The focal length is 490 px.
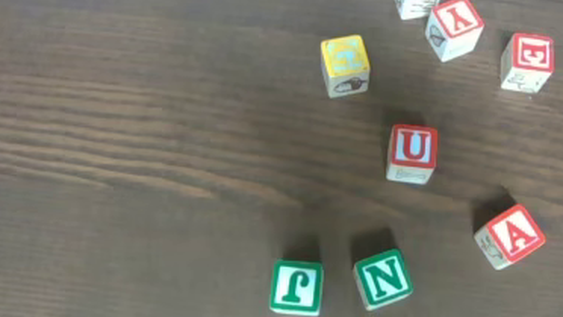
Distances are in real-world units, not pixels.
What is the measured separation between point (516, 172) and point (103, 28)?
33.7 cm

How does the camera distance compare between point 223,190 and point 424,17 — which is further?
point 424,17

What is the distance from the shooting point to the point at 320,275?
0.298 metres

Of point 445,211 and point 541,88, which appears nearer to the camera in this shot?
point 445,211

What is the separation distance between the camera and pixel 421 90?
0.373 m

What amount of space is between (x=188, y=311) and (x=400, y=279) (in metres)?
0.141

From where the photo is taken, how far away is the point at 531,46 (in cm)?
34.3

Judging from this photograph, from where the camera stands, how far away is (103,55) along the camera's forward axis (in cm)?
41.1

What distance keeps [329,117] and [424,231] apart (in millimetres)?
110

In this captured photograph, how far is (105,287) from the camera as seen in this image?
0.341m

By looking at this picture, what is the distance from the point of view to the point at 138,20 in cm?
42.1

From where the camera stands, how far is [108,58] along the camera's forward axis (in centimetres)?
41.0

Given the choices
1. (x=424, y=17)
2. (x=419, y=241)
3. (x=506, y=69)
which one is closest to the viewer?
(x=419, y=241)

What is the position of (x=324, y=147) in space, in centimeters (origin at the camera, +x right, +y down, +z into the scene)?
(3.3, -0.7, 36.3)

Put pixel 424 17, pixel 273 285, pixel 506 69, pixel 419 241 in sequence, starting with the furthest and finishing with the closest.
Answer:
pixel 424 17, pixel 506 69, pixel 419 241, pixel 273 285

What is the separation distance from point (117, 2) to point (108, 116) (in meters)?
0.101

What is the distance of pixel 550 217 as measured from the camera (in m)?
0.325

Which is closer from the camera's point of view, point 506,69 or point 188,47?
point 506,69

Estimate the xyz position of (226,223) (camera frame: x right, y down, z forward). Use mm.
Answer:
(-37, 46, 349)

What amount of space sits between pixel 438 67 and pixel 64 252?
0.301 metres

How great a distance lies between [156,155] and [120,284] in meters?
0.094

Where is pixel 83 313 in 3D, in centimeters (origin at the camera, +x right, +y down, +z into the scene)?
(-12.8, 10.2, 33.6)

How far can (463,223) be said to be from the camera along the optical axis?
330mm
